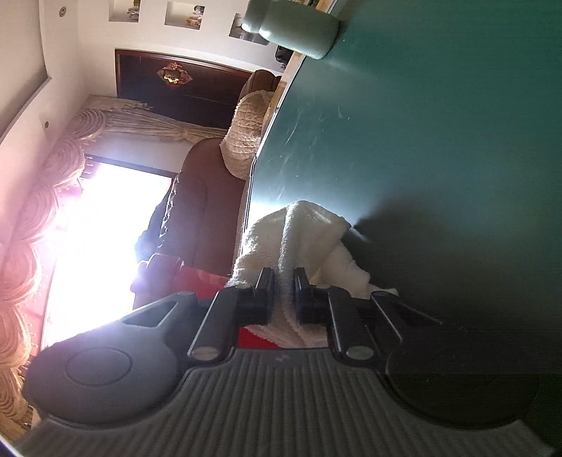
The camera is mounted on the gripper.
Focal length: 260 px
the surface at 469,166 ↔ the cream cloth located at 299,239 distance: 9.8 centimetres
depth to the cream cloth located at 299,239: 12.5 centimetres
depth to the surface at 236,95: 252.2 centimetres
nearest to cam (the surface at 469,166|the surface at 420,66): the surface at 469,166
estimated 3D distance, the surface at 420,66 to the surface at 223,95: 281.5 centimetres
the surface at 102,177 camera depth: 221.6 centimetres
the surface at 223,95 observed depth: 254.4 centimetres
